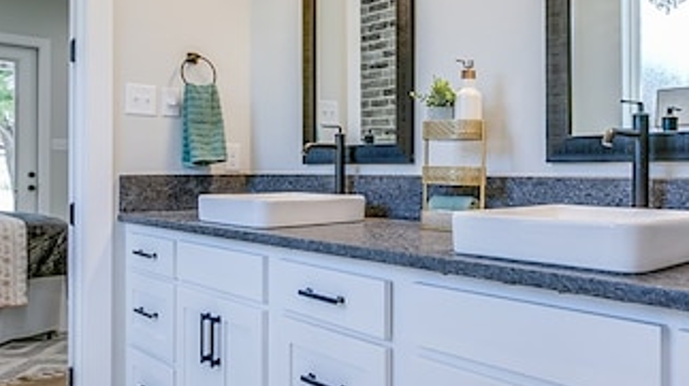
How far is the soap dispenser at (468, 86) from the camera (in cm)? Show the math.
Edge pixels: (467, 59), (469, 120)
True size ~ 16.5 cm
Size in pixels = sqrt((469 - 467)**2 + (120 - 59)**2) = 61 px
Focal length ~ 670 px
Depth = focal length * true size / size in pixels = 670 * 16.5 / 61 = 181.2 cm
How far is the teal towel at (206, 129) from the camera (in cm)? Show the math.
Edge pixels: (202, 83), (205, 166)
True size ~ 31.0 cm
Size in pixels = sqrt((205 - 202)**2 + (166 - 83)**2) = 83 px
Depth = focal length * true size / size in pixels = 670 * 31.0 / 83 = 250.2 cm
